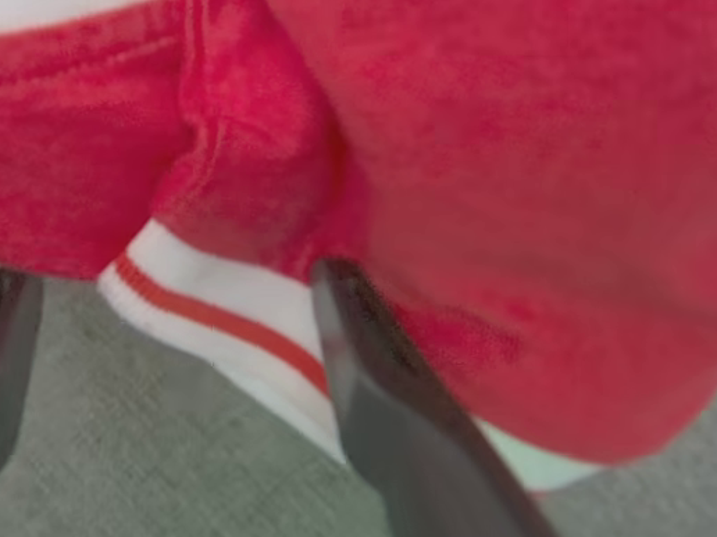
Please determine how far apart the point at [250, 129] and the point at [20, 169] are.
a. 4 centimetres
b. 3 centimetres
b
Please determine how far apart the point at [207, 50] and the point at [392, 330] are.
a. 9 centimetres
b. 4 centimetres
b
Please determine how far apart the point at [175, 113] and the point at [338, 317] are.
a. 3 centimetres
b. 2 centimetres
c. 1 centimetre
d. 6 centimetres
a
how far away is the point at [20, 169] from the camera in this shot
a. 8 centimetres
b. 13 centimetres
a
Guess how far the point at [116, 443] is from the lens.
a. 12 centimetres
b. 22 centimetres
a
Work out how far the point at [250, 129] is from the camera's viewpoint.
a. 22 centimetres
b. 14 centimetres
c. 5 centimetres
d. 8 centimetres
d
